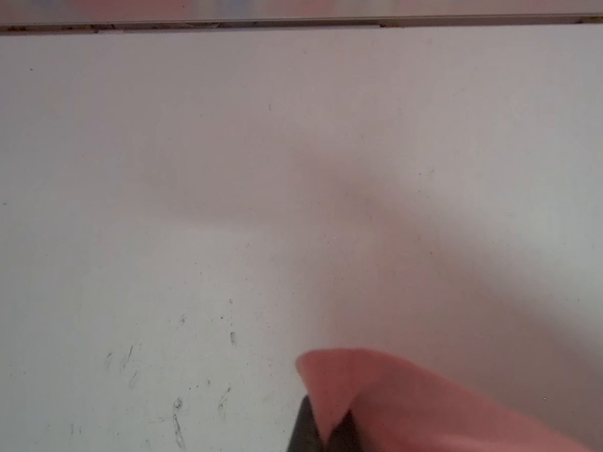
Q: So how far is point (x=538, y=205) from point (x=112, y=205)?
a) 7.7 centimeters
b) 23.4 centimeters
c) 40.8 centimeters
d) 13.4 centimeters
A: b
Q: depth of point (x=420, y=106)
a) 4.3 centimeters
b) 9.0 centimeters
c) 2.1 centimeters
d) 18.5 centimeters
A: d
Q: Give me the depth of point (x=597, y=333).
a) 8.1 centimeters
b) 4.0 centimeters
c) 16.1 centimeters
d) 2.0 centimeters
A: c
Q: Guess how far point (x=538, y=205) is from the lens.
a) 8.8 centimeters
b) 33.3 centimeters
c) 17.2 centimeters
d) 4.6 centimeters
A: c
